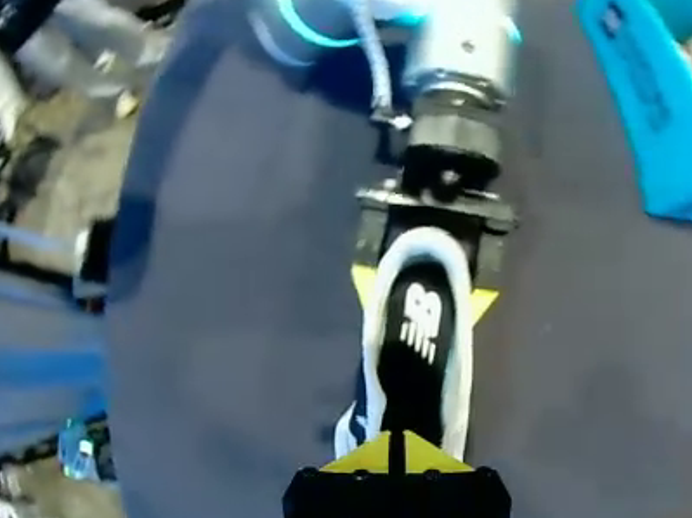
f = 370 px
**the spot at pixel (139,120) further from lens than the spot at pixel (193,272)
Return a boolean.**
true

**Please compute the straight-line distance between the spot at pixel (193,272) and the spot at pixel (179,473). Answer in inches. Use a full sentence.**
Taking depth into account, the spot at pixel (193,272) and the spot at pixel (179,473) are 8.7 inches apart.

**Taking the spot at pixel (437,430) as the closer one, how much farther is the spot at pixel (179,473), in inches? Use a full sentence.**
The spot at pixel (179,473) is farther from the camera than the spot at pixel (437,430) by 3.8 inches.

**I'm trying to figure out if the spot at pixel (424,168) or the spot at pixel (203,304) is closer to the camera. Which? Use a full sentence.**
In this photo, of the spot at pixel (424,168) and the spot at pixel (203,304), the one closer to the camera is the spot at pixel (424,168).

